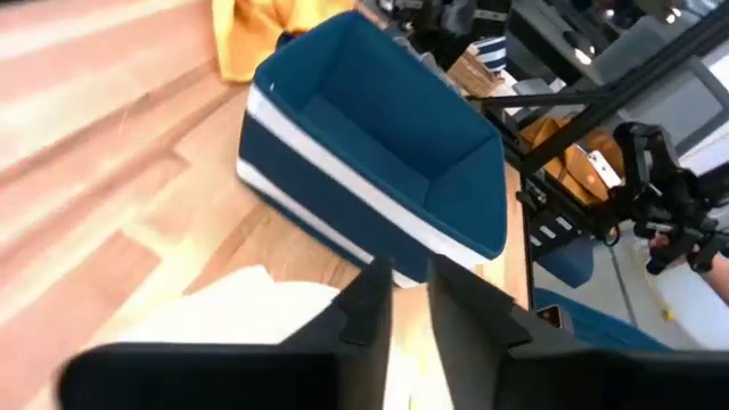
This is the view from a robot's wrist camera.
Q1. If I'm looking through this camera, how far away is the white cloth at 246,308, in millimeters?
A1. I'd estimate 326 mm.

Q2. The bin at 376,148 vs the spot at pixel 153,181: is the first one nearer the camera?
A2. no

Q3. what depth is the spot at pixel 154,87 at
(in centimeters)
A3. It's 39.4 cm away.

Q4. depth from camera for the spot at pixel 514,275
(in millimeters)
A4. It's about 601 mm away.

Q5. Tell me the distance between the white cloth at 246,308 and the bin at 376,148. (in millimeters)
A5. 326 mm or so.

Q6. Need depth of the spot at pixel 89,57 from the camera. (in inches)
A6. Maybe 14.5 in.

